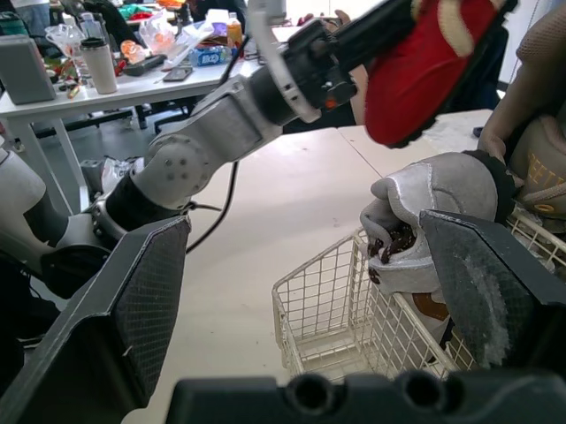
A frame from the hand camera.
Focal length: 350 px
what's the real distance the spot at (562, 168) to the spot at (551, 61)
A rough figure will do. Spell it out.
two inches

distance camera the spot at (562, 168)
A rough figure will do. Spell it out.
six inches

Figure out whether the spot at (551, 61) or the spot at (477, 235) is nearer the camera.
the spot at (477, 235)

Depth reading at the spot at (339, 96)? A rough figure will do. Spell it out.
nine inches

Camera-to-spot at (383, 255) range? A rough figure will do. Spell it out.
seven inches

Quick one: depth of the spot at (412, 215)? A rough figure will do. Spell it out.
six inches

